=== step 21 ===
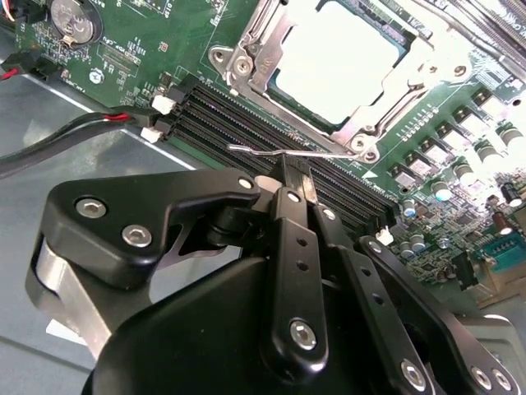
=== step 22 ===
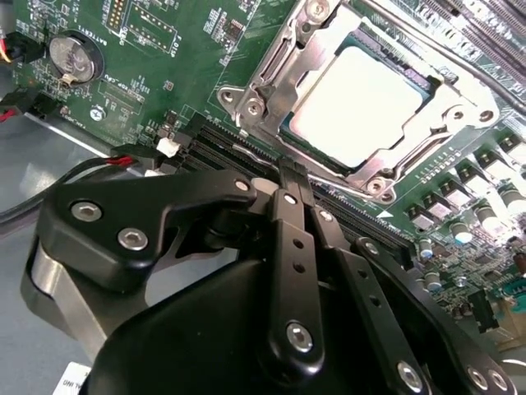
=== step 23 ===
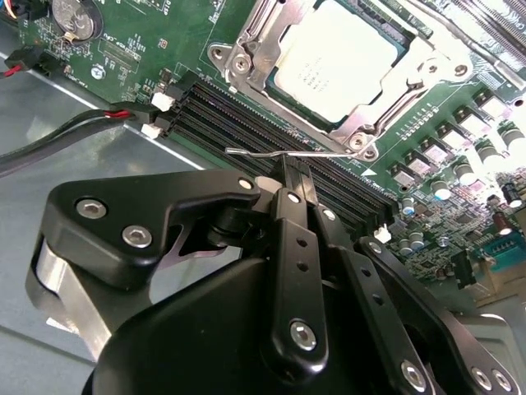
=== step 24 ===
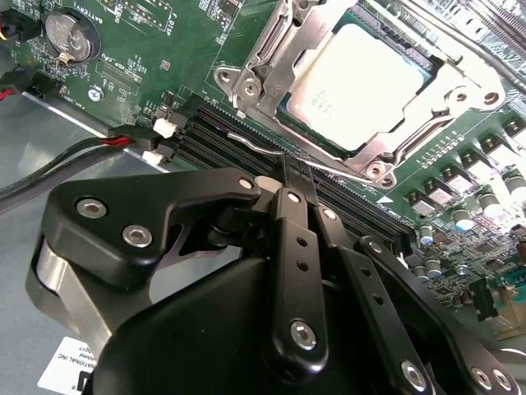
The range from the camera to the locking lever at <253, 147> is 0.164 metres.
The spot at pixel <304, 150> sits 0.161 metres from the camera.
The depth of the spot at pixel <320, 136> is 0.150 metres.
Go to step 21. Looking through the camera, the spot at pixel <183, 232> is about 0.100 metres away.
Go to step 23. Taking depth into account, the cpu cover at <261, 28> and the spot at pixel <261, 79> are 0.022 metres apart.
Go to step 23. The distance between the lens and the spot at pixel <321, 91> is 0.149 metres.
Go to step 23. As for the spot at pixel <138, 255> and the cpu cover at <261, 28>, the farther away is the cpu cover at <261, 28>.
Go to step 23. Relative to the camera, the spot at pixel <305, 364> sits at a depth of 0.060 metres.
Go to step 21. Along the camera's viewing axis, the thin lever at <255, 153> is 0.184 metres out.
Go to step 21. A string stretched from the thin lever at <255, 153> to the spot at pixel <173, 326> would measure 0.134 metres.
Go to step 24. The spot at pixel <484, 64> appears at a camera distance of 0.119 metres.
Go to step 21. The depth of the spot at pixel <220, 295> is 0.072 metres.
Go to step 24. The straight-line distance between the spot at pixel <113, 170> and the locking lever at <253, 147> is 0.072 metres.
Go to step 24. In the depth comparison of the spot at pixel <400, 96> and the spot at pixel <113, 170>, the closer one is the spot at pixel <400, 96>.
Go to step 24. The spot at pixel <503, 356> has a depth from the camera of 0.178 metres.
